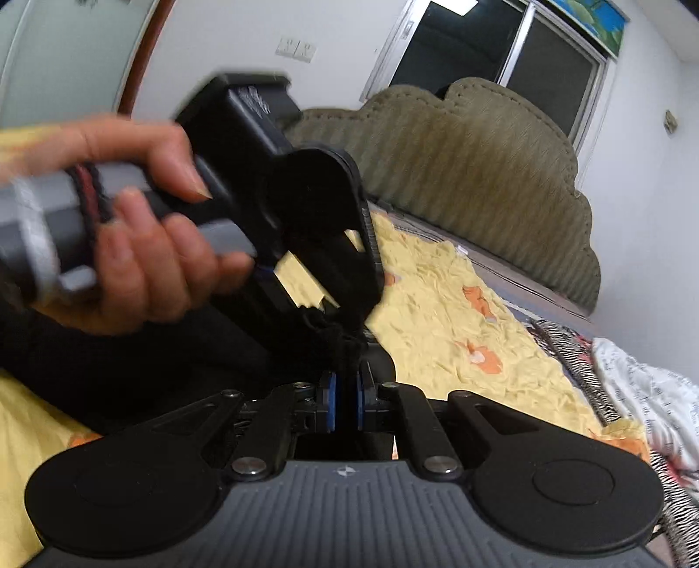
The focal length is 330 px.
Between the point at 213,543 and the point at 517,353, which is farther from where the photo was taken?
the point at 517,353

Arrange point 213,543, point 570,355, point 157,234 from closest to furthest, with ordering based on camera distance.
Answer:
point 213,543, point 157,234, point 570,355

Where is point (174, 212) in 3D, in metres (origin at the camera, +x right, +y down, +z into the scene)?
(-0.075, -0.037, 0.122)

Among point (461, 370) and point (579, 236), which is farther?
point (579, 236)

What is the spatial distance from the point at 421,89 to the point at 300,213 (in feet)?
4.633

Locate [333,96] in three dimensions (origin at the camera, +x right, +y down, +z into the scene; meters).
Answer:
(-0.072, -0.904, 1.251)

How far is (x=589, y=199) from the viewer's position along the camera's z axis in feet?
4.877

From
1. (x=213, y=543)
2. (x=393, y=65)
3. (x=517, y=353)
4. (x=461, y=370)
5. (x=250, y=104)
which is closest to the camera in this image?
(x=213, y=543)

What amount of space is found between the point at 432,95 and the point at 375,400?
58.90 inches

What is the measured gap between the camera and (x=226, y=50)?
1.100m

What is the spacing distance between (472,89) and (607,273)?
1372 millimetres

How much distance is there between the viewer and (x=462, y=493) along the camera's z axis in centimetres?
5.0

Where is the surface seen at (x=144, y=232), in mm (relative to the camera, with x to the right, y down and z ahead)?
(-78, -26, 104)

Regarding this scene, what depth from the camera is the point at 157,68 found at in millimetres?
1086

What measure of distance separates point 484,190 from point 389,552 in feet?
5.359

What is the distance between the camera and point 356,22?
1.071m

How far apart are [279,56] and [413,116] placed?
67.2 cm

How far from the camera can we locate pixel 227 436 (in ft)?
0.243

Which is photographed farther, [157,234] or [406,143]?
[406,143]

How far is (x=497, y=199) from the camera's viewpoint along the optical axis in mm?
1450

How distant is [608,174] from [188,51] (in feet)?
7.862

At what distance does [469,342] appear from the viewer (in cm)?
47.1

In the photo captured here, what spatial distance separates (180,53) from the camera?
3.512 ft
